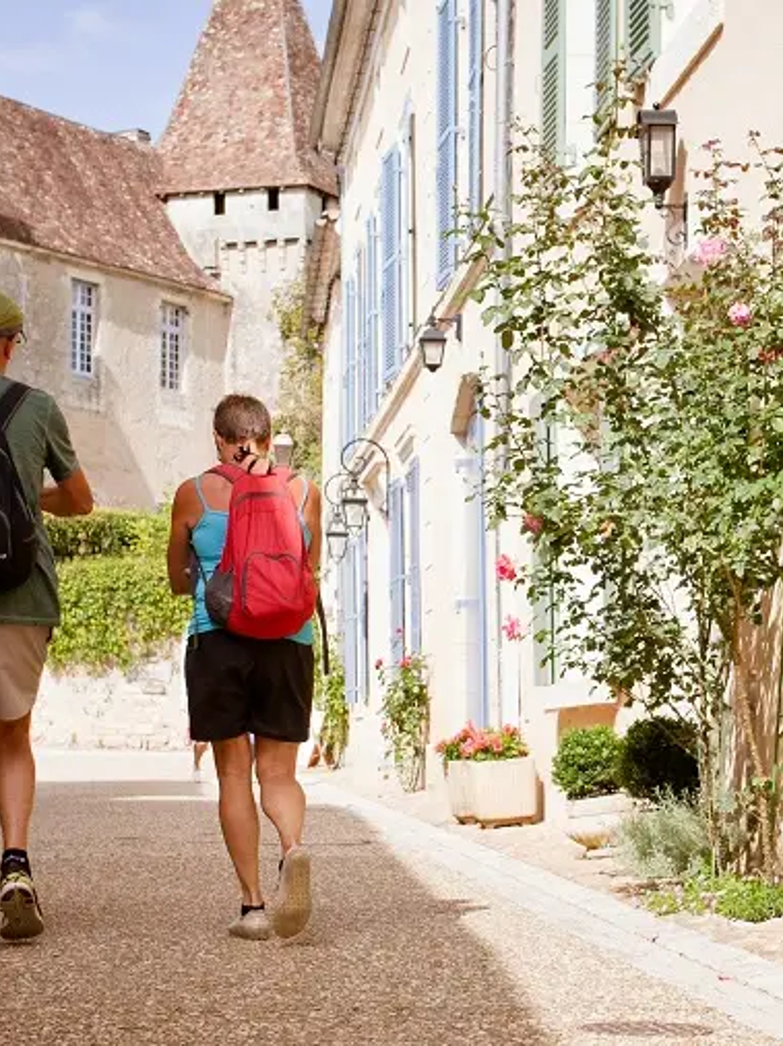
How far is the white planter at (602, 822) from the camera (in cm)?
954.7
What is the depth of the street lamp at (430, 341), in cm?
1439.1
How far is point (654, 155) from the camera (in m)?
8.289
